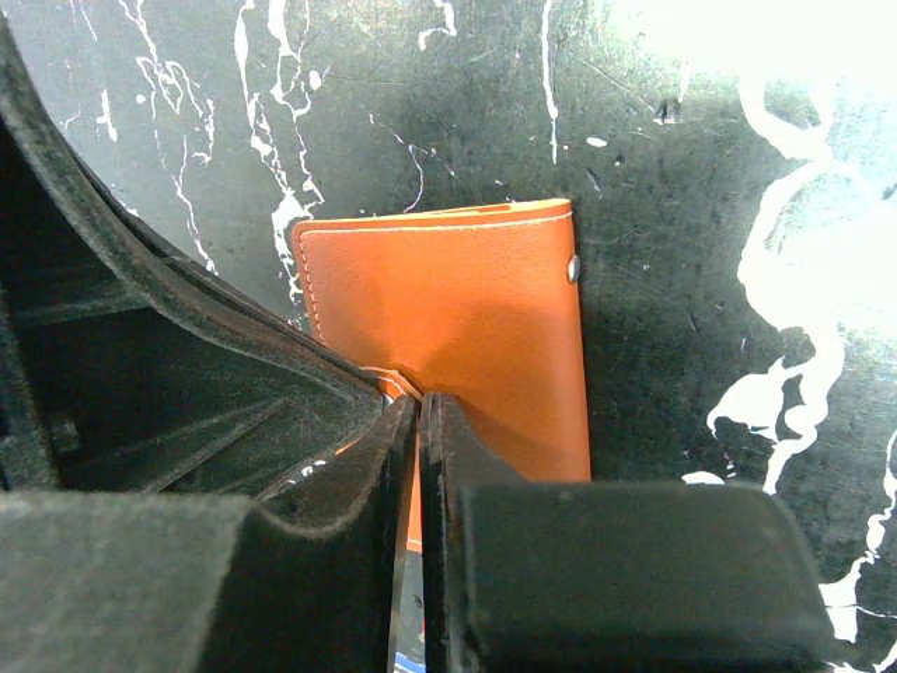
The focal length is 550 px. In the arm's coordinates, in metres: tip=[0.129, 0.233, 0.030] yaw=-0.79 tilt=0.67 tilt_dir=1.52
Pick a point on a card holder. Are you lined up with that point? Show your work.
Card holder: at (461, 324)
Spot straight below the gripper: (419, 403)
Offset right in the picture ≈ 0.010 m
Offset up in the picture ≈ 0.023 m
Picture right, in the arm's axes = (cos(yaw), sin(yaw)) = (cos(-0.79), sin(-0.79)) = (0.704, -0.710)
Picture up, in the arm's axes = (-sin(yaw), cos(yaw)) = (0.710, 0.704)
Move = offset right × picture right + offset up × picture up = 0.010 × (0.704, -0.710) + 0.023 × (0.710, 0.704) = (0.023, 0.009) m
Target = tip + move = (0.129, 0.233) + (0.023, 0.009) = (0.152, 0.242) m
Distance to move = √(0.023² + 0.009²) = 0.025 m
Lined up (within 0.02 m)? 0.025 ≥ 0.02, so no
